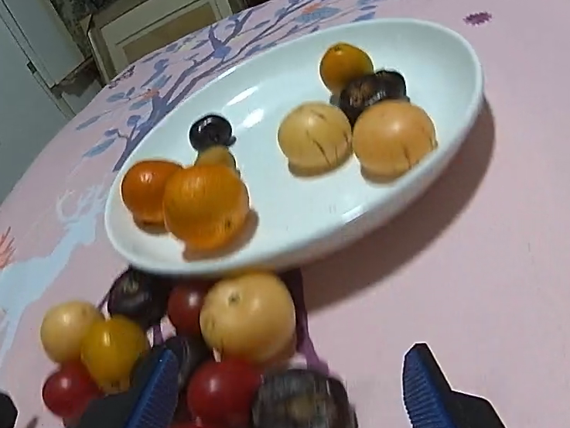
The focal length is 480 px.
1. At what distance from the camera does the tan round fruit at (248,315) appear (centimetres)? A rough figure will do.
19
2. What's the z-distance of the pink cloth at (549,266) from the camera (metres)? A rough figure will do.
0.17
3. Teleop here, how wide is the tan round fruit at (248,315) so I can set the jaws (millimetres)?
40
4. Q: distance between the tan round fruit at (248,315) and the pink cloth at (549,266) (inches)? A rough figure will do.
5
